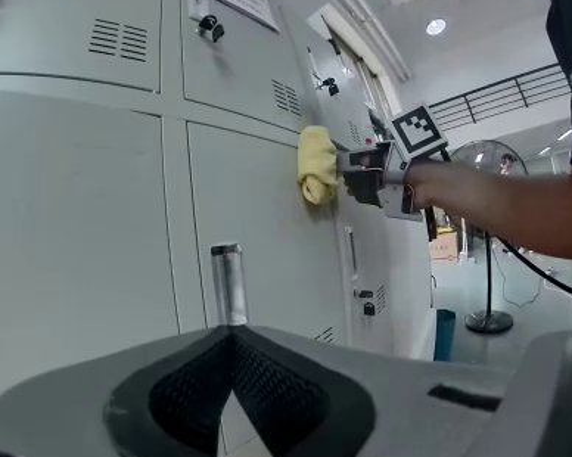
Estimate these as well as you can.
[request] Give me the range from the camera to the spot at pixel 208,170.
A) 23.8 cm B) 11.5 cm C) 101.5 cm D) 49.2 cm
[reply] A)
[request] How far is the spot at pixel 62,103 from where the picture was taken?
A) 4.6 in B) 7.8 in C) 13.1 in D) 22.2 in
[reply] A)
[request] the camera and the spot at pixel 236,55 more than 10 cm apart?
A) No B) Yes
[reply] B)
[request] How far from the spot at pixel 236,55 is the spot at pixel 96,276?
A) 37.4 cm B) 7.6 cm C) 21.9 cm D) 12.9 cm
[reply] A)
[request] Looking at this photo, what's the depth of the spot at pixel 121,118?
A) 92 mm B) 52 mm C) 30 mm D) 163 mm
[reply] D)
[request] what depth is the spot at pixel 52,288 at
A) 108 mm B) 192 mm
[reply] A)
